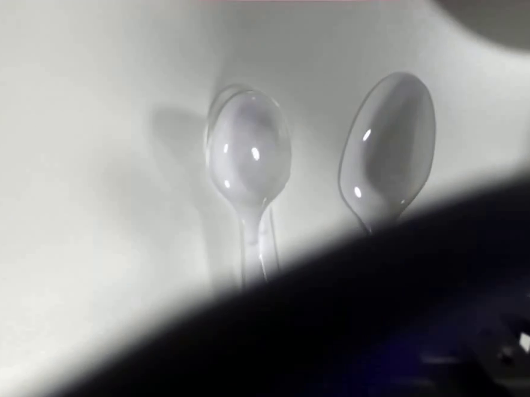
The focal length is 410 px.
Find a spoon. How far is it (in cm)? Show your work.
Location: (388, 156)
Opposite edges: (366, 230), (412, 74)
Apparent size = sqrt((412 - 366)^2 + (230 - 74)^2) = 163 px
Physical size ≈ 8.9 cm
Depth = focal length * physical size / apparent size = 410 * 8.9 / 163 = 22.4 cm
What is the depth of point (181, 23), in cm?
17.8
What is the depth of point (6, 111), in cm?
16.0
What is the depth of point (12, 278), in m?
0.170
